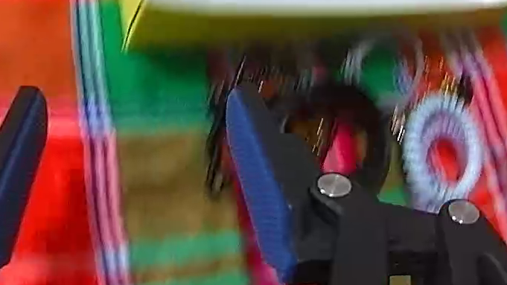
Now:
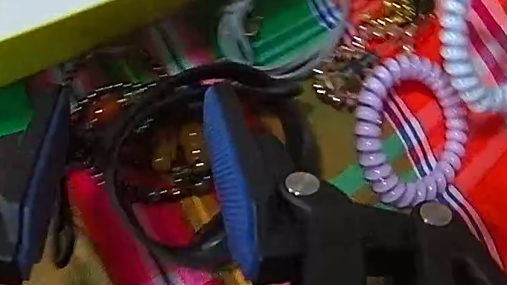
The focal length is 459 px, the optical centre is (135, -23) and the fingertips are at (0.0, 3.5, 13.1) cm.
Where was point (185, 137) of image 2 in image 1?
[315, 127]
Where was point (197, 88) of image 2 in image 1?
[323, 99]
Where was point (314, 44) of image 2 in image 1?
[392, 99]
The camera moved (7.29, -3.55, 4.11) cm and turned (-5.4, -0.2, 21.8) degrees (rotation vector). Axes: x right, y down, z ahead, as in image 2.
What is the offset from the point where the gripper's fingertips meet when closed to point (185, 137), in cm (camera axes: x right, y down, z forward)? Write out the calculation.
In image 1: (315, 127)
Lens distortion: too large to triangulate
Estimated depth: about 13.3 cm
Right of the camera: about 1.5 cm
Down from the camera: about 4.8 cm
From the fingertips = (right, down, depth) - fingertips = (1.5, 4.8, 13.3) - (0.0, 3.5, 13.1) = (1.5, 1.3, 0.2) cm
Between the fingers? maybe
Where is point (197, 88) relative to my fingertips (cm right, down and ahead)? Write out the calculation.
In image 1: (323, 99)
Lens distortion: too large to triangulate
Estimated depth: about 13.1 cm
Right of the camera = (x - centre x) * depth / focal length = (197 - 135) * 13.1 / 459 = 1.8 cm
Down from the camera = (y - centre y) * depth / focal length = (88 - (-23)) * 13.1 / 459 = 3.2 cm
From the fingertips = (right, down, depth) - fingertips = (1.8, 3.2, 13.1) - (0.0, 3.5, 13.1) = (1.8, -0.3, 0.0) cm
Between the fingers? yes
